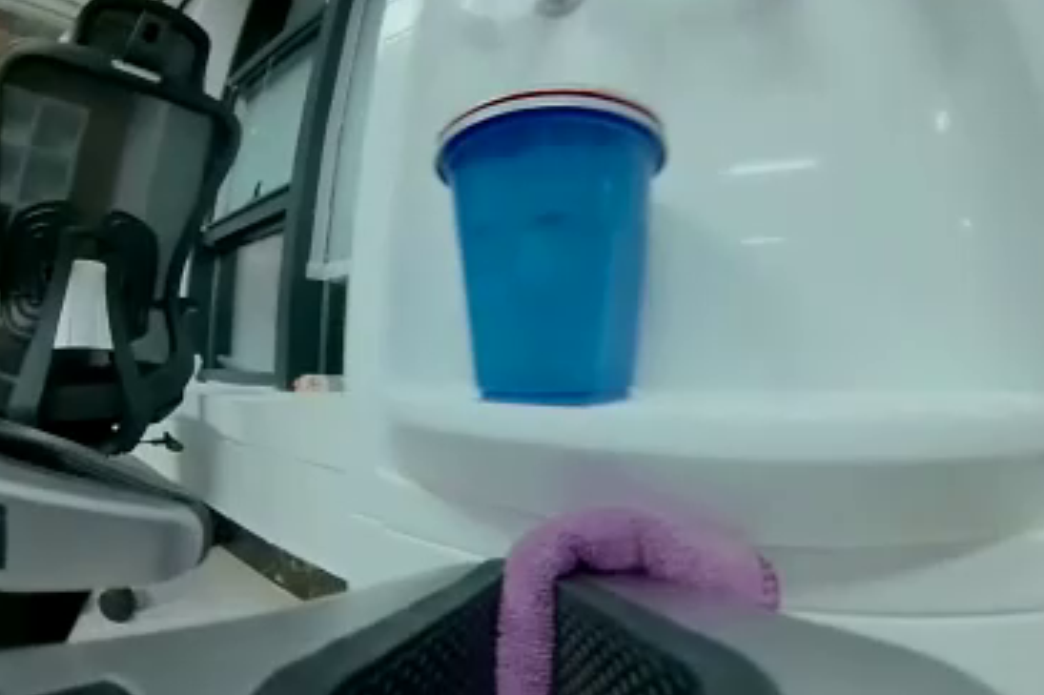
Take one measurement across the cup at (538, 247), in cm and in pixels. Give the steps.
Real span ~ 5.2 cm
Edges: (459, 247), (647, 247)
Apparent span = 647 - 459 = 188 px
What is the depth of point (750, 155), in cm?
13.6
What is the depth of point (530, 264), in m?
0.106
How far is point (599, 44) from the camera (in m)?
0.169
